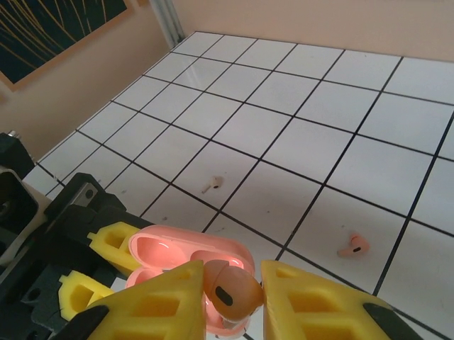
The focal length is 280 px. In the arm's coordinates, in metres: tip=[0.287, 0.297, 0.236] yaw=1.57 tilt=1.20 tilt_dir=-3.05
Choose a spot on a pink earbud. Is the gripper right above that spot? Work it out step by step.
Pink earbud: pixel (230, 290)
Spot straight below the gripper: (233, 276)
Offset right in the image: about -0.001 m
Offset up in the image: about -0.005 m
Image right, in the arm's axes = (cos(yaw), sin(yaw)) = (cos(1.57), sin(1.57)) = (0.001, 1.000)
Image up, in the arm's axes = (-sin(yaw), cos(yaw)) = (-1.000, 0.001)
Move = offset right * image right + offset up * image up = -0.001 * (0.001, 1.000) + (-0.005) * (-1.000, 0.001) = (0.005, -0.001) m
New position = tip + move = (0.287, 0.297) + (0.005, -0.001) = (0.292, 0.296) m
Length of the move = sqrt(0.005^2 + (-0.001)^2) = 0.005 m
Lined up (within 0.02 m)? 0.005 < 0.02, so yes
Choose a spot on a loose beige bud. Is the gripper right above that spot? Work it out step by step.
Loose beige bud: pixel (211, 185)
Spot straight below the gripper: (233, 276)
Offset right in the image: about -0.079 m
Offset up in the image: about 0.223 m
Image right, in the arm's axes = (cos(yaw), sin(yaw)) = (cos(1.57), sin(1.57)) = (0.001, 1.000)
Image up, in the arm's axes = (-sin(yaw), cos(yaw)) = (-1.000, 0.001)
Move = offset right * image right + offset up * image up = -0.079 * (0.001, 1.000) + 0.223 * (-1.000, 0.001) = (-0.223, -0.079) m
New position = tip + move = (0.287, 0.297) + (-0.223, -0.079) = (0.064, 0.218) m
Length of the move = sqrt((-0.223)^2 + (-0.079)^2) = 0.237 m
Lined up (within 0.02 m)? 0.237 >= 0.02, so no
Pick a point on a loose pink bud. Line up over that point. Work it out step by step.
Loose pink bud: pixel (352, 246)
Spot straight below the gripper: (233, 276)
Offset right in the image: about 0.085 m
Offset up in the image: about 0.107 m
Image right, in the arm's axes = (cos(yaw), sin(yaw)) = (cos(1.57), sin(1.57)) = (0.001, 1.000)
Image up, in the arm's axes = (-sin(yaw), cos(yaw)) = (-1.000, 0.001)
Move = offset right * image right + offset up * image up = 0.085 * (0.001, 1.000) + 0.107 * (-1.000, 0.001) = (-0.107, 0.085) m
New position = tip + move = (0.287, 0.297) + (-0.107, 0.085) = (0.180, 0.382) m
Length of the move = sqrt((-0.107)^2 + 0.085^2) = 0.137 m
Lined up already (within 0.02 m)? 0.137 >= 0.02, so no
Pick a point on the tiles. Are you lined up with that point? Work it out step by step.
Tiles: pixel (318, 142)
Spot straight below the gripper: (233, 276)
Offset right in the image: about 0.083 m
Offset up in the image: about 0.269 m
Image right, in the arm's axes = (cos(yaw), sin(yaw)) = (cos(1.57), sin(1.57)) = (0.001, 1.000)
Image up, in the arm's axes = (-sin(yaw), cos(yaw)) = (-1.000, 0.001)
Move = offset right * image right + offset up * image up = 0.083 * (0.001, 1.000) + 0.269 * (-1.000, 0.001) = (-0.269, 0.083) m
New position = tip + move = (0.287, 0.297) + (-0.269, 0.083) = (0.018, 0.380) m
Length of the move = sqrt((-0.269)^2 + 0.083^2) = 0.282 m
Lined up (within 0.02 m)? 0.282 >= 0.02, so no
